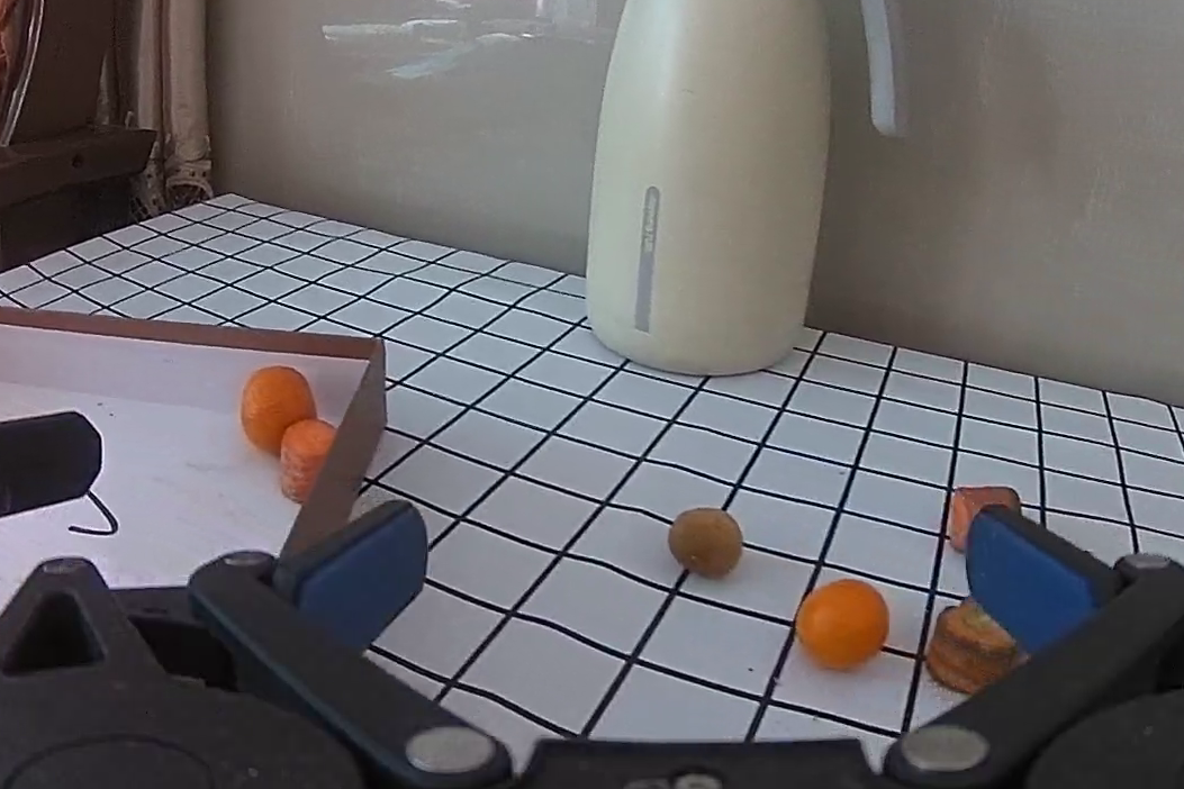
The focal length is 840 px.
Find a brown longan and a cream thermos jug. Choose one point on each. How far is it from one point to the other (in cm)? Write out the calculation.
Brown longan: at (705, 541), depth ≈ 30.5 cm
Cream thermos jug: at (716, 135), depth ≈ 42.3 cm
Offset in the image plane ≈ 17.6 cm
Depth offset = 42.3 − 30.5 = 11.8 cm
Total distance = √(offset in the image plane² + depth offset²) = √(17.6² + 11.8²) = 21.2 cm
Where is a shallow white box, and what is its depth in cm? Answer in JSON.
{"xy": [360, 437], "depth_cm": 33.0}
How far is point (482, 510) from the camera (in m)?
0.338
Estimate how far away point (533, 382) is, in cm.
44.8
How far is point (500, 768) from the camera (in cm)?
5.5
